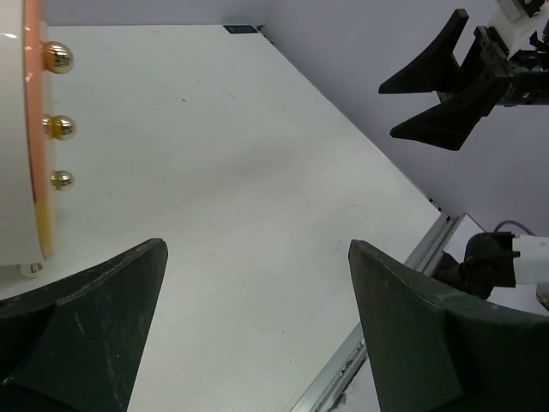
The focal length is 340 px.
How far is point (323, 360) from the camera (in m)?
0.442
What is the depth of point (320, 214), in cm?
59.8
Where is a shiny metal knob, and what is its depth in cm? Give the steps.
Location: (57, 56)
Opposite edges: (57, 42), (57, 73)
Size in pixels = 73 - 42 = 31 px
True size ≈ 2.2 cm
Depth = focal length × true size / size in pixels = 340 × 2.2 / 31 = 24.1 cm
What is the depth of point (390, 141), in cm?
86.1
